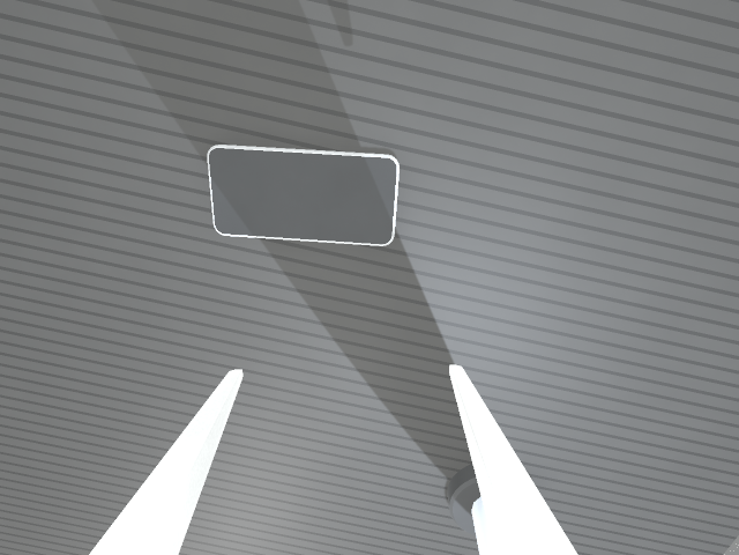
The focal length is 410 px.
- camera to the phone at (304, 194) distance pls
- 322 millimetres, roughly.
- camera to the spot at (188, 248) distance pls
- 353 millimetres, roughly.
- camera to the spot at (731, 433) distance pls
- 392 millimetres, roughly.
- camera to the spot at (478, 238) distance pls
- 336 millimetres, roughly.
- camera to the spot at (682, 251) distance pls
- 330 millimetres, roughly.
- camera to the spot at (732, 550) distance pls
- 1478 millimetres, roughly.
